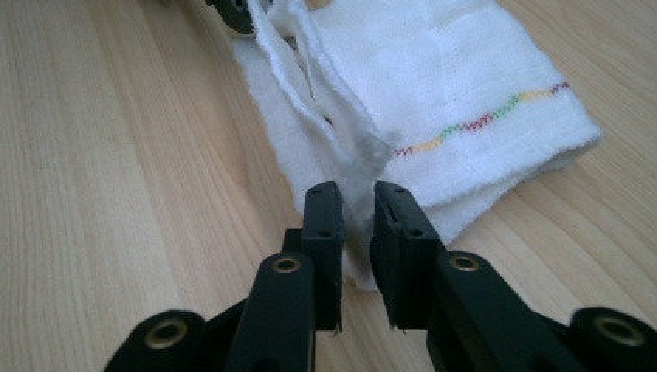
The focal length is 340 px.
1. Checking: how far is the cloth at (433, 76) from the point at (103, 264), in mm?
155 millimetres
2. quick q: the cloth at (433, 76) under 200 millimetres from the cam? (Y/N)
Y
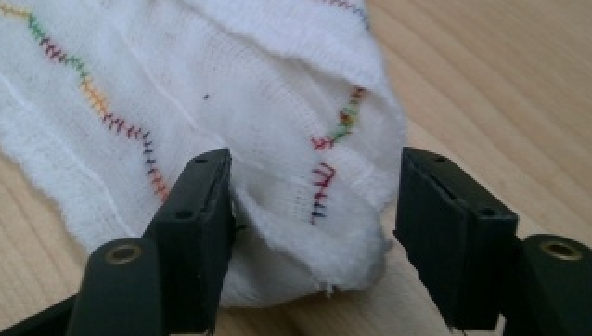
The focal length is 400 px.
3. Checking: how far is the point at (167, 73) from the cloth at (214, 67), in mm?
13 millimetres
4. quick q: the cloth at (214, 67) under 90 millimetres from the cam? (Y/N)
N
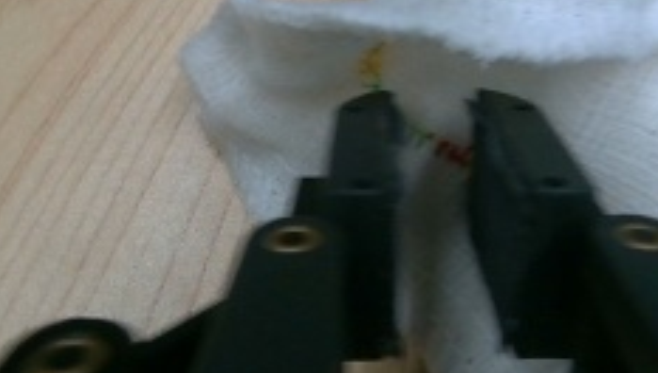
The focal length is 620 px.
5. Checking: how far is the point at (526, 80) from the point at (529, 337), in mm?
41 millimetres
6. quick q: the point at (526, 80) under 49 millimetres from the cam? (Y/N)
N
